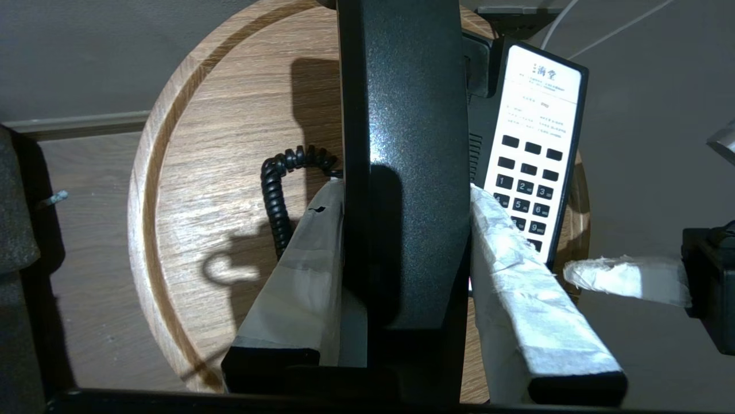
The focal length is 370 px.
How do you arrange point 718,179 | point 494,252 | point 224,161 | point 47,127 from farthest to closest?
point 47,127, point 718,179, point 224,161, point 494,252

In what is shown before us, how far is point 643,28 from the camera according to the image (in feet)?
2.135

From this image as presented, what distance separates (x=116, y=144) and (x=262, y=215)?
74.4cm

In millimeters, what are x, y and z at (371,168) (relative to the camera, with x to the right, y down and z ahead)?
(2, -14, 115)

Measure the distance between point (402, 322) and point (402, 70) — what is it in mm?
80

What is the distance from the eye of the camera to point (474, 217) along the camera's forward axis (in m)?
0.123

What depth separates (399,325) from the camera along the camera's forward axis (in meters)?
0.119

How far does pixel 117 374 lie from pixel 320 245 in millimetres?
901

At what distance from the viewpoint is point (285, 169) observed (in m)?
0.284

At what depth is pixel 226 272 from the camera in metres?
0.285

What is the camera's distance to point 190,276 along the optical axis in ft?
0.915

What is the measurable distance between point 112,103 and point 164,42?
0.270 meters

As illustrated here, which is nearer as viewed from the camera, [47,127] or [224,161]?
[224,161]

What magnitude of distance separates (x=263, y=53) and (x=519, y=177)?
225 mm

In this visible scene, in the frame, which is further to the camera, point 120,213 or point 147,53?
point 120,213

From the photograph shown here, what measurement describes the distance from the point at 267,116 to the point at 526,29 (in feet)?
1.721

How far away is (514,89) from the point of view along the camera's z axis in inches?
11.26

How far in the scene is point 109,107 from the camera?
72.3cm

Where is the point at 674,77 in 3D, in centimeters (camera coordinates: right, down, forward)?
(52.1, -22.9, 62.0)

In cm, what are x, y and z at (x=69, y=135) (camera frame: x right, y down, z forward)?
(-62.8, -16.6, 79.0)

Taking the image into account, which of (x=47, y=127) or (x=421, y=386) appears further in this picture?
(x=47, y=127)

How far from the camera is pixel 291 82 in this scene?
30.1cm

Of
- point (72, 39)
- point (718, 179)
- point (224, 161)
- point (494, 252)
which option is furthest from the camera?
point (718, 179)
